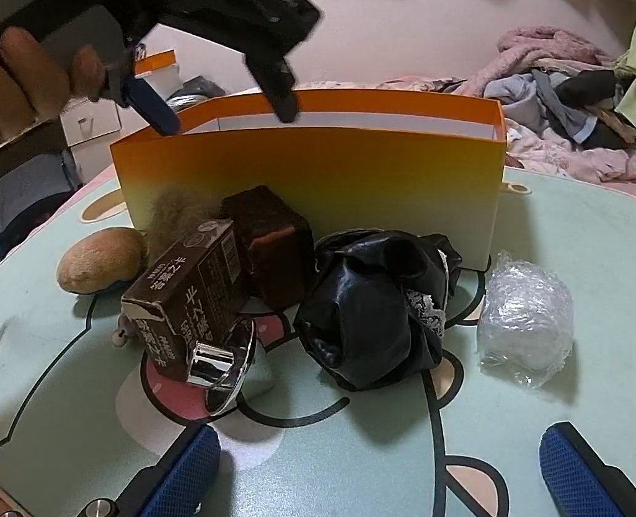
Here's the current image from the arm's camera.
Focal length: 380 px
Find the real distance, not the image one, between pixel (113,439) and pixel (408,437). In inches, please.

4.5 in

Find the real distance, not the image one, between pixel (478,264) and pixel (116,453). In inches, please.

7.4 in

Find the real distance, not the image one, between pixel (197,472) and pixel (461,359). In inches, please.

4.2 in

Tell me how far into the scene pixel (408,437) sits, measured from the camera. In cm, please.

11.5 cm

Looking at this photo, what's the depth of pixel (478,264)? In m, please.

0.182 m

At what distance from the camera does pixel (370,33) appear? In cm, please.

121.5 cm

